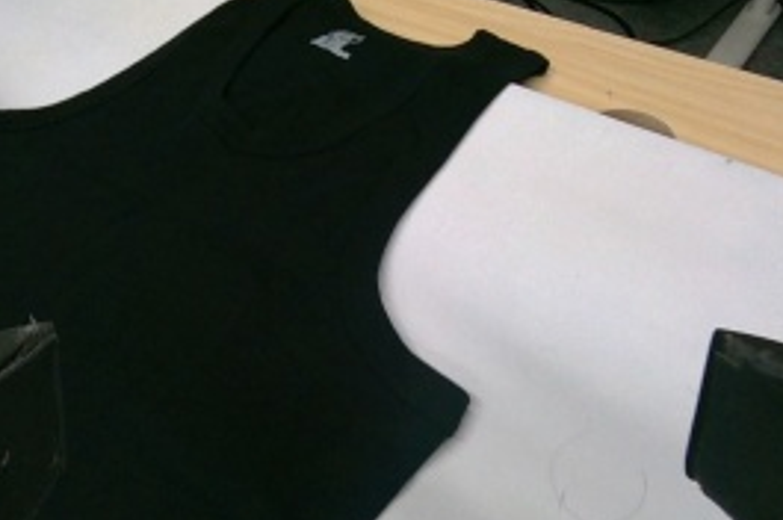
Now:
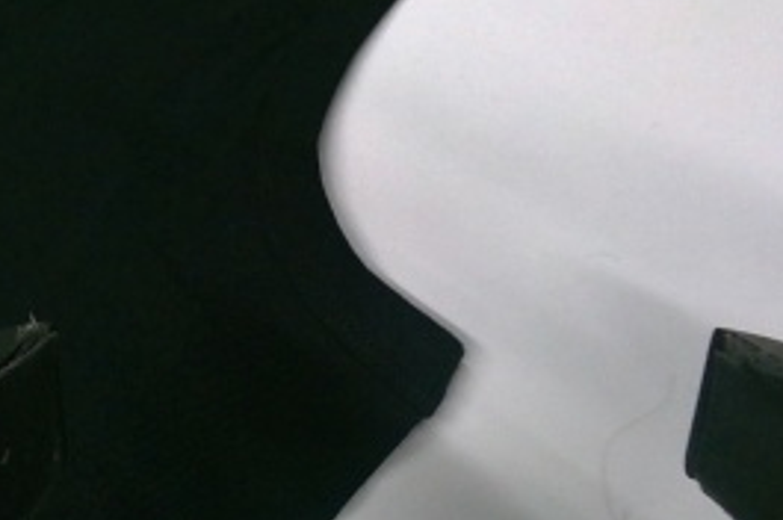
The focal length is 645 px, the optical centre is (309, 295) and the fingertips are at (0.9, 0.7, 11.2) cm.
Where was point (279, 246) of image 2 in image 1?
[353, 333]
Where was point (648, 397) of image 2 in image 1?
[577, 429]
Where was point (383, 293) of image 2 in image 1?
[416, 362]
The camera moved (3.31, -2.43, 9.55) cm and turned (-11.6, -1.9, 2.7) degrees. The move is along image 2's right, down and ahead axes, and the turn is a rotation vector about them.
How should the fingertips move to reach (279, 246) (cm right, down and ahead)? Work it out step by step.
In image 1: (353, 333)
Lens distortion: small
Corrected for the turn = (353, 333) rotated by (11.6, 1.9, -2.7) degrees = (374, 199)
Shift in x = 374 - 279 = 95 px
Pixels from centre = 374 - 309 = 65 px
Depth = (focal length · move right - pixels from centre · move ahead) / shift = (645 · 3.31 - 65 · 9.55) / 95 = (2134.95 - 620.75) / 95 = 1514.2 / 95 = 15.9 cm
Right of the camera = (x - centre x) · depth / focal length = (279 - 309) · 15.9 / 645 = -0.7 cm
Down from the camera = (y - centre y) · depth / focal length = (246 - 295) · 15.9 / 645 = -1.2 cm
From the fingertips = (right, down, depth) - fingertips = (-0.7, -1.2, 15.9) - (0.9, 0.7, 11.2) = (-1.6, -1.9, 4.7) cm
Between the fingers? no
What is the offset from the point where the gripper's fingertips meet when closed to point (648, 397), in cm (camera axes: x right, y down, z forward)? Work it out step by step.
In image 1: (577, 429)
Lens distortion: small
Corrected for the turn = (577, 429) rotated by (11.6, 1.9, -2.7) degrees = (600, 284)
Shift in y = 284 - 397 = -113 px
Pixels from centre = 284 - 295 = -11 px
Depth = (focal length · move down - pixels from centre · move ahead) / shift = (645 · (-2.43) - (-11) · 9.55) / (-113) = (-1567.35 - (-105.05)) / (-113) = -1462.3 / (-113) = 12.9 cm
Right of the camera = (x - centre x) · depth / focal length = (648 - 309) · 12.9 / 645 = 6.8 cm
Down from the camera = (y - centre y) · depth / focal length = (397 - 295) · 12.9 / 645 = 2.0 cm
From the fingertips = (right, down, depth) - fingertips = (6.8, 2.0, 12.9) - (0.9, 0.7, 11.2) = (5.9, 1.3, 1.7) cm
Between the fingers? no
